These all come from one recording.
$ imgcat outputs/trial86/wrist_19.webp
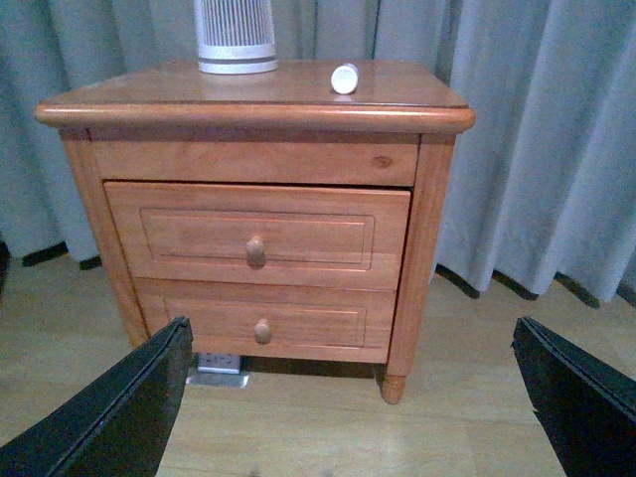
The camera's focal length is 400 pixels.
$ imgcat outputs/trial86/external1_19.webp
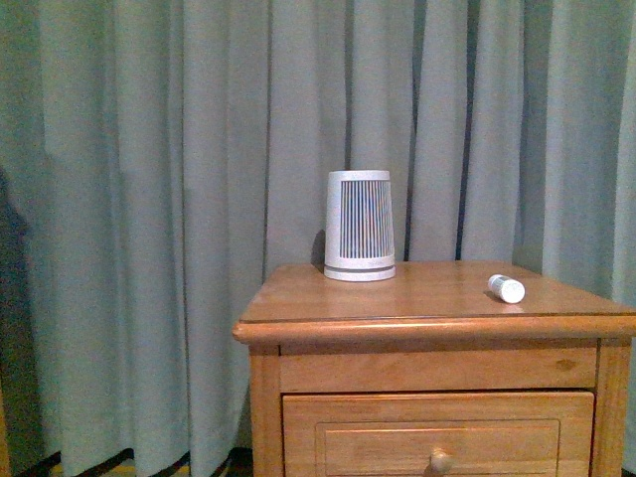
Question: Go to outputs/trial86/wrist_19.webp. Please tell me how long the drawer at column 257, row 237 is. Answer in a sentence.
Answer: The true length of the drawer at column 257, row 237, not its pixel size, is 38.0 cm.

